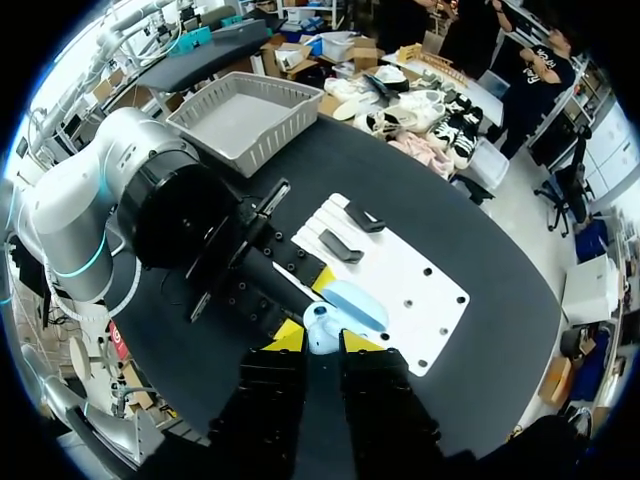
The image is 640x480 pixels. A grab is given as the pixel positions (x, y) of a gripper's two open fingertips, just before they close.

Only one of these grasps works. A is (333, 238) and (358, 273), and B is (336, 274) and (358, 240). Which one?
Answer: B

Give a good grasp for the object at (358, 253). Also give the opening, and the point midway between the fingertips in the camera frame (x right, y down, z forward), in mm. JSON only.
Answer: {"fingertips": [[330, 261], [347, 240]], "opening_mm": 42, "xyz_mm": [22, 0, 310]}

